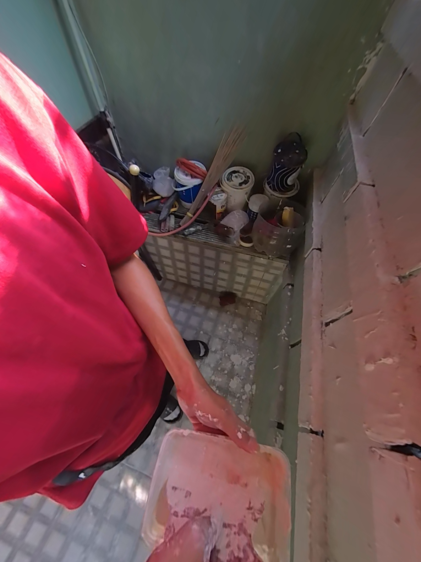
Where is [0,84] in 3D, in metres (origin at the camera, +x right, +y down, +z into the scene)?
(-0.144, -0.135, 0.142)

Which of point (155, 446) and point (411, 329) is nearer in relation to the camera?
point (411, 329)

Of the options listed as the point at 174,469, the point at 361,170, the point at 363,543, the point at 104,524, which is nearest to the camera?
the point at 174,469

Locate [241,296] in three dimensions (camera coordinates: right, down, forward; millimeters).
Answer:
(232, 113, 1545)

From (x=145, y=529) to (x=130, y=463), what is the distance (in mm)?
1123

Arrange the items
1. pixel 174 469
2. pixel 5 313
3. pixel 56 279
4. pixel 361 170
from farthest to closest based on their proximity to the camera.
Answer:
1. pixel 361 170
2. pixel 174 469
3. pixel 56 279
4. pixel 5 313

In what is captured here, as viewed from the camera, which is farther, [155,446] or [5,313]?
[155,446]

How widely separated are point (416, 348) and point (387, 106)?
65.8cm

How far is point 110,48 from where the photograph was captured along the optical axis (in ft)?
3.010

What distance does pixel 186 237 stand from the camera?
1173 mm

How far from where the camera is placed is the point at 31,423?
0.667ft

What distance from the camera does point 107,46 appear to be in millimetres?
912

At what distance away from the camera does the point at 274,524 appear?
0.255 m

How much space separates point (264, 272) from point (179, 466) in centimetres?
106.4

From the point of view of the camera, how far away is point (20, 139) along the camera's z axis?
15.7 centimetres

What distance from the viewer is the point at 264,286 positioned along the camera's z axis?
1354mm

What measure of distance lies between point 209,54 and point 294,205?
0.697 metres

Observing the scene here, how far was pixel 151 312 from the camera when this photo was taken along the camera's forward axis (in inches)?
13.76

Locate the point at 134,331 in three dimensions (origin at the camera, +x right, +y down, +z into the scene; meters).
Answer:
(-0.132, 0.087, 0.358)

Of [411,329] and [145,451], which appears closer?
[411,329]

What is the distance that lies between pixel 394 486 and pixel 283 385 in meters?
0.541

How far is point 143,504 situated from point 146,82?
2059 mm

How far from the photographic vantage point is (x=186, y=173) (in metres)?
1.115
